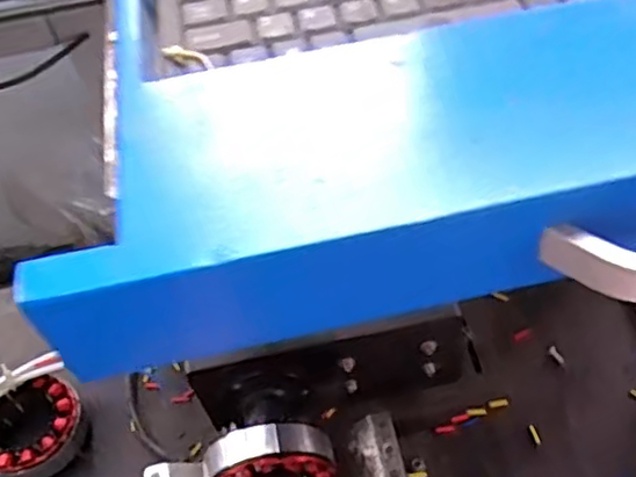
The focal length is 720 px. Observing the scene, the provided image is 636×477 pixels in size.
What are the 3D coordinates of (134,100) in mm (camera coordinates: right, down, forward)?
(-65, -48, 285)

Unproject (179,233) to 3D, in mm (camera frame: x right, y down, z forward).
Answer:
(-47, 0, 265)

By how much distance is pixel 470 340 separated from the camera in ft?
1.962

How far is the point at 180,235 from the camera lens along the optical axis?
0.265 meters

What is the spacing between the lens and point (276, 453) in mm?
455

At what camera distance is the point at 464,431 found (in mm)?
561

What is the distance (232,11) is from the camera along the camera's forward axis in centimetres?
35.5

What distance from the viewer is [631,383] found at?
55.9 cm

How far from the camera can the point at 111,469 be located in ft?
1.926

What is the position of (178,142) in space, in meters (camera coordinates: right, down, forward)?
(-0.049, -0.033, 0.281)

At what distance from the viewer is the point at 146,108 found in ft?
0.935

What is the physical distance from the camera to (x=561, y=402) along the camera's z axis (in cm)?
56.5
